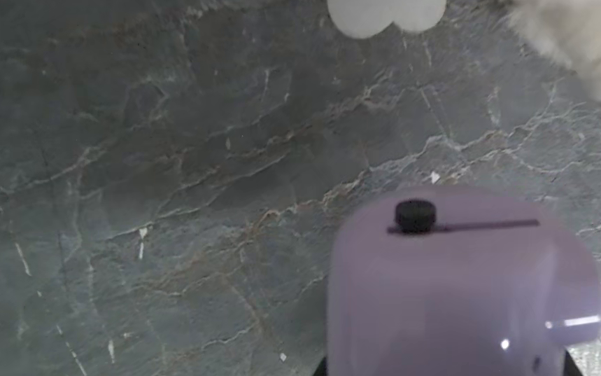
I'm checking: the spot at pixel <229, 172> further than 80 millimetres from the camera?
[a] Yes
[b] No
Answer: [a] Yes
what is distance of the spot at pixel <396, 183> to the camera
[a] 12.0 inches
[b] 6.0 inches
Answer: [b] 6.0 inches
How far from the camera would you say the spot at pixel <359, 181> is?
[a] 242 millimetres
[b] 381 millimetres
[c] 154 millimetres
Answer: [c] 154 millimetres
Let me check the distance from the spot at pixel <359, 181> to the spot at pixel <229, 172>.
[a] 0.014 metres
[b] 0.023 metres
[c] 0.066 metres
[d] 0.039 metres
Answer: [d] 0.039 metres
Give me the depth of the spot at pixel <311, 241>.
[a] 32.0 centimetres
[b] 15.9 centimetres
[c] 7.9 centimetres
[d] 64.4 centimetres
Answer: [b] 15.9 centimetres
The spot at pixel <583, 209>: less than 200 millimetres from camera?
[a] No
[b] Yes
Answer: [b] Yes
